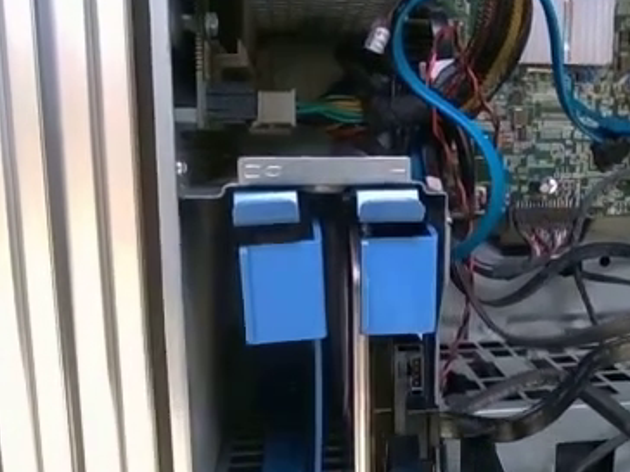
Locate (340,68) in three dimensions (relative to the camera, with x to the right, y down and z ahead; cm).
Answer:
(1.1, -7.1, 29.5)

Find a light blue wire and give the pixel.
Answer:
(480, 140)

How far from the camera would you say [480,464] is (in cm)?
13.5

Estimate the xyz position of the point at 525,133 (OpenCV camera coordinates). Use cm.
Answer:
(9.8, -4.7, 31.2)

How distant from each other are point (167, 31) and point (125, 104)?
17.2 centimetres

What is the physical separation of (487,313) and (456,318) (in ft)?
0.050

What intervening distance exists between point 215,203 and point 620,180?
22.1cm

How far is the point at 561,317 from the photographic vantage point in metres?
0.335

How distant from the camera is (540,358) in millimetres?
293

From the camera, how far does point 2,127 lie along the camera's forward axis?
0.319 metres

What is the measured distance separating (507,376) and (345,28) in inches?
6.06

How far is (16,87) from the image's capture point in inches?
12.49

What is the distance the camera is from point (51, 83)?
1.044 ft

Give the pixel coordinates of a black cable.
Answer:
[596,355]

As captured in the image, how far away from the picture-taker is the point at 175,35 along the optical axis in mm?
168

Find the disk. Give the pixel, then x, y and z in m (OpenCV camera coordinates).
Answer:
(400, 270), at (0.023, 0.009, 0.179)

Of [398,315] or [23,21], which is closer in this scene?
[398,315]

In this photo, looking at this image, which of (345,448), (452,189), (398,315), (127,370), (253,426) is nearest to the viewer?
(398,315)

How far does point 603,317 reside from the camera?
33.6cm

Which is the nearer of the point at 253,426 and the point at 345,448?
the point at 345,448
